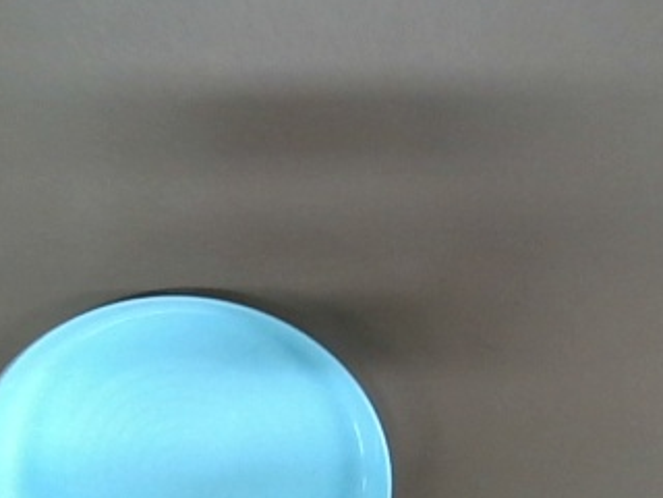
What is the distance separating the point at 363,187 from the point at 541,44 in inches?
3.68

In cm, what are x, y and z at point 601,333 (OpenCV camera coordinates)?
(12.3, 3.8, 36.0)

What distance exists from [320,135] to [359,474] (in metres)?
0.156

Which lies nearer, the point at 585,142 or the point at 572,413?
the point at 585,142

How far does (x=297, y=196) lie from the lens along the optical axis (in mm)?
340

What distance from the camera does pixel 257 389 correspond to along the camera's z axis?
36.3 centimetres

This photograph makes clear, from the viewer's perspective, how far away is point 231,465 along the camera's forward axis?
0.373 m

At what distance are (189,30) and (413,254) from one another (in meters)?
0.131

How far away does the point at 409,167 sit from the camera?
0.337 m

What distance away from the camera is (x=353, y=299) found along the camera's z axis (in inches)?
13.91

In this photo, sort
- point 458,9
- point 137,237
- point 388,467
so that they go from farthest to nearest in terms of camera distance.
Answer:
point 388,467
point 137,237
point 458,9

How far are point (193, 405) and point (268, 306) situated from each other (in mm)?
58

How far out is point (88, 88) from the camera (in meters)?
0.326

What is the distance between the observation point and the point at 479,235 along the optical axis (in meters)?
0.346

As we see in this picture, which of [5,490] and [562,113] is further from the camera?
[5,490]

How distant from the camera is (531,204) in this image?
342mm

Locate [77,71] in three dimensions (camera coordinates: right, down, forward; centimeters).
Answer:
(-10.2, -7.1, 32.4)
